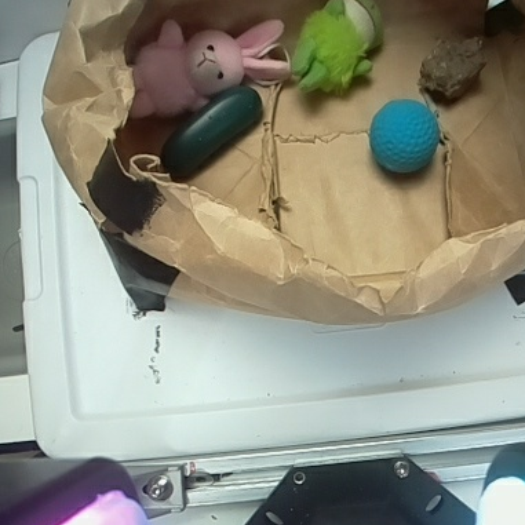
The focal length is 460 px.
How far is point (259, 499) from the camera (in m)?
0.274
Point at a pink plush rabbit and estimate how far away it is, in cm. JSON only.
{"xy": [192, 65], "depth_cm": 25.1}
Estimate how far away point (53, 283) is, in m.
0.285
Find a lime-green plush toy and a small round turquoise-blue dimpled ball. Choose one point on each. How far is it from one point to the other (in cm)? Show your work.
Lime-green plush toy: pixel (341, 43), depth ~ 25.6 cm
Small round turquoise-blue dimpled ball: pixel (404, 138), depth ~ 24.3 cm
Gap in the image plane ~ 7.0 cm
Depth gap = 25.6 - 24.3 = 1.3 cm
Straight-line distance = sqrt(gap in the image plane**2 + depth gap**2) = sqrt(7.0**2 + 1.3**2) = 7.1 cm
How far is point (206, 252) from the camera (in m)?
0.162
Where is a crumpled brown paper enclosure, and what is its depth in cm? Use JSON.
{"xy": [292, 263], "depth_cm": 15.8}
